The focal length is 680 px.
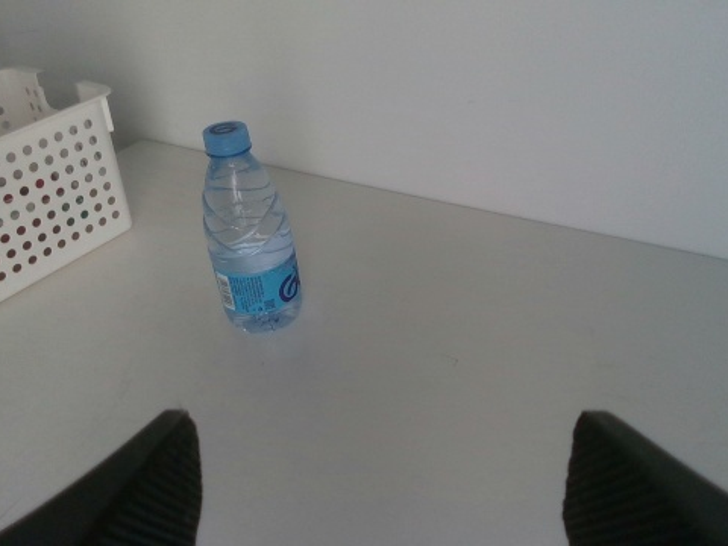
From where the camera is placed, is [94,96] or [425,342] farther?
[94,96]

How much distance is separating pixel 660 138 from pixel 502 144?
13.3cm

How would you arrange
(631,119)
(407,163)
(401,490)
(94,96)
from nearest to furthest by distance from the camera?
(401,490)
(631,119)
(94,96)
(407,163)

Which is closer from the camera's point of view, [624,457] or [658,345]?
[624,457]

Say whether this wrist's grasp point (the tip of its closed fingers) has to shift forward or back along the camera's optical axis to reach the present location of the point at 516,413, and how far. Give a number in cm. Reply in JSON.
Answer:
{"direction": "forward", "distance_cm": 33.3}

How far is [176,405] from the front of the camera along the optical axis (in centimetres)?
48.2

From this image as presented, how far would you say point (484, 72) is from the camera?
0.607 metres

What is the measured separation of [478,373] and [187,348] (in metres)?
0.227

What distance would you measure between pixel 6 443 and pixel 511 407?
0.343 m

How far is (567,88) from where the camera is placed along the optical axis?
0.579 m

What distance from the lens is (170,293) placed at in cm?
60.5

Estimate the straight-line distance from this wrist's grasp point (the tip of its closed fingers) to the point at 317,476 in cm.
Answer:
31.6

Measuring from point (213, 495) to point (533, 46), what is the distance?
1.402ft

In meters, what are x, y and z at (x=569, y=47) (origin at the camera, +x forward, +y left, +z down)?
(0.559, -0.164, -0.180)

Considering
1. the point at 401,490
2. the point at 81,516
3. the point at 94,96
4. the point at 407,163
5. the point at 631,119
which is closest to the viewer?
the point at 81,516

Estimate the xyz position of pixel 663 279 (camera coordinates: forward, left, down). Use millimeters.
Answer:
(569, -243, 6)

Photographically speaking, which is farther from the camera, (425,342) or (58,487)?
(425,342)

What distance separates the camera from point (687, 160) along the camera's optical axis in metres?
0.562

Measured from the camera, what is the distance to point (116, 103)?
2.921 ft

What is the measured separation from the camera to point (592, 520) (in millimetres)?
108

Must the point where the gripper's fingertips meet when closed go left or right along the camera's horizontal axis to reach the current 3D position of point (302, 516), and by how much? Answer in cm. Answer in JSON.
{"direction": "left", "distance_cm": 3.9}

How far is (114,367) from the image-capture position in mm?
523

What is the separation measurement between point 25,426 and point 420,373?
0.281 m

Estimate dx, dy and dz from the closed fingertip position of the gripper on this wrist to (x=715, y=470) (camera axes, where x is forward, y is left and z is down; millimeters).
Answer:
(285, -199, 82)

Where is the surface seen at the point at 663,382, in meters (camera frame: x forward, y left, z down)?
(0.467, -0.200, 0.074)

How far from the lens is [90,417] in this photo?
1.569 ft

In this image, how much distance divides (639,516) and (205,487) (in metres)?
0.365
